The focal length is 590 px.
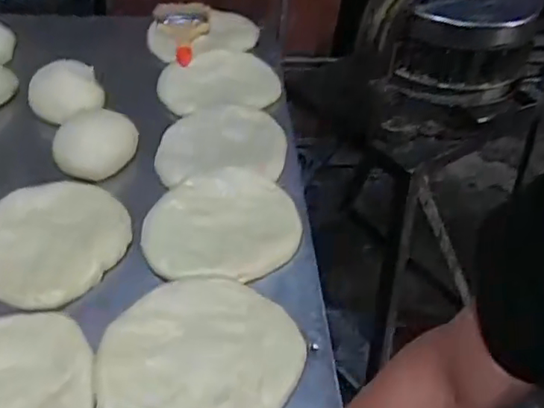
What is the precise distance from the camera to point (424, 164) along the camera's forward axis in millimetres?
1177

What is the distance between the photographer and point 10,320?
0.597 metres

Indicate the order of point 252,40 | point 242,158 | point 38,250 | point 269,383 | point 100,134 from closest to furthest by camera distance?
point 269,383, point 38,250, point 100,134, point 242,158, point 252,40

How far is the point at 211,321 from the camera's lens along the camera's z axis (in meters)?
0.635

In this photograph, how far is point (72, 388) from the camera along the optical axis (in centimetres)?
55.7

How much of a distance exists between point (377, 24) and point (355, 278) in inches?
36.79

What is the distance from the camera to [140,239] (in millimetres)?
728

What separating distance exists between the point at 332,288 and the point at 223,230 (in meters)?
1.142

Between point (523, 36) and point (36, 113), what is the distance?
2.931 ft

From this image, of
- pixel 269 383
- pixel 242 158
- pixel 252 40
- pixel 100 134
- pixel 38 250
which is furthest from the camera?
pixel 252 40

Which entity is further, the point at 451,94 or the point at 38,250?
the point at 451,94

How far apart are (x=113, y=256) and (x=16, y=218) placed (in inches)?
5.38

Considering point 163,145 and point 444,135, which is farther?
point 444,135

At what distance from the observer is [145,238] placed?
0.728m

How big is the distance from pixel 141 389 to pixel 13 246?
10.29 inches

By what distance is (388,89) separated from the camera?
113.2 centimetres

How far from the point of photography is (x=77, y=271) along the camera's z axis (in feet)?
2.235

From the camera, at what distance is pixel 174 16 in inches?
45.49

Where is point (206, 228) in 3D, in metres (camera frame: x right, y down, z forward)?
(-0.083, 0.031, 0.737)

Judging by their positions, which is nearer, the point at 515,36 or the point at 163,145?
the point at 163,145

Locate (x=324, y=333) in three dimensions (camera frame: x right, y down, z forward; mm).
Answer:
(58, 144, 651)

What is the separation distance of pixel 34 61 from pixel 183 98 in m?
0.299

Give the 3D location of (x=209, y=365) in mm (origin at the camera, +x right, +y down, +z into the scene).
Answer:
(-64, 165, 591)
